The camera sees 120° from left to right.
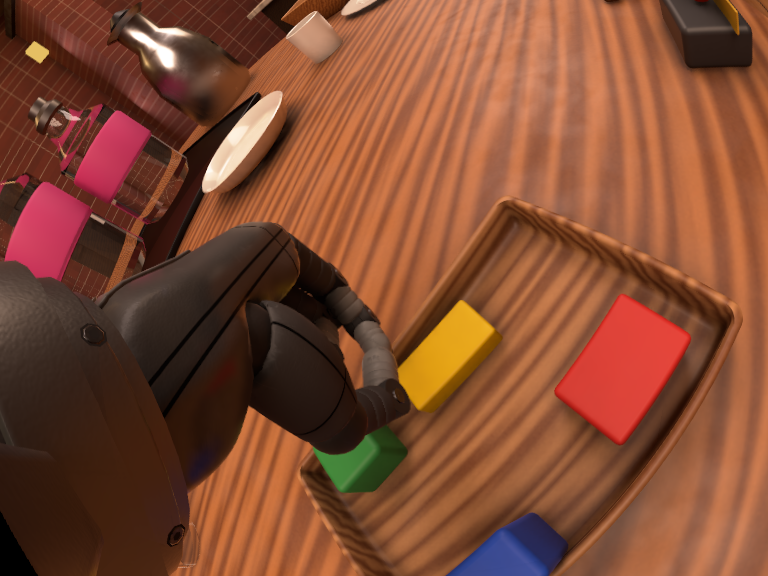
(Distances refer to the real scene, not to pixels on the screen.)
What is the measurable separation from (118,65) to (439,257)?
10.286 feet

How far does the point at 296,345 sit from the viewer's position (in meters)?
0.077

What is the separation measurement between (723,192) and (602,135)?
3.64 inches

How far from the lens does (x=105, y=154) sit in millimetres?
722

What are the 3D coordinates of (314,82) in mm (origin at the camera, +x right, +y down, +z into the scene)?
(-127, -376, 592)

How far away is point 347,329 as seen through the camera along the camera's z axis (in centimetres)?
14.8

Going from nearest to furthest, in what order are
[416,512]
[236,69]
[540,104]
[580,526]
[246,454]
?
[580,526], [416,512], [540,104], [246,454], [236,69]

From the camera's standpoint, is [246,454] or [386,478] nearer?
[386,478]

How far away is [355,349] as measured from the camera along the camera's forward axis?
263 mm

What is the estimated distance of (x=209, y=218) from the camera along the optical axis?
617mm

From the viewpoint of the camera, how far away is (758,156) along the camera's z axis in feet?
0.413

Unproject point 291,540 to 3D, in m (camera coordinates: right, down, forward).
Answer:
(-0.069, 0.189, 0.223)

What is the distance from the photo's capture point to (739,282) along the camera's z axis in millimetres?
122

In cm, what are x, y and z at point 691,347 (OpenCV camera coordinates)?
(14.3, 2.8, 12.7)

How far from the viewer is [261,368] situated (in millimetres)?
75

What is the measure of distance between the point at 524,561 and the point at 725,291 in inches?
6.13

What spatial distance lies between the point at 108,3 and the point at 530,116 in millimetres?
4220

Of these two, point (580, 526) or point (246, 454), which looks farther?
point (246, 454)

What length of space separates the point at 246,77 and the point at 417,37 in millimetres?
850

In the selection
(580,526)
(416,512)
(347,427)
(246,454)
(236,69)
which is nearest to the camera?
(347,427)

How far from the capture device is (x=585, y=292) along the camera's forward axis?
0.567 feet

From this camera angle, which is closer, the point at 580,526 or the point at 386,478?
the point at 580,526

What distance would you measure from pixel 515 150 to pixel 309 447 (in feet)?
0.879
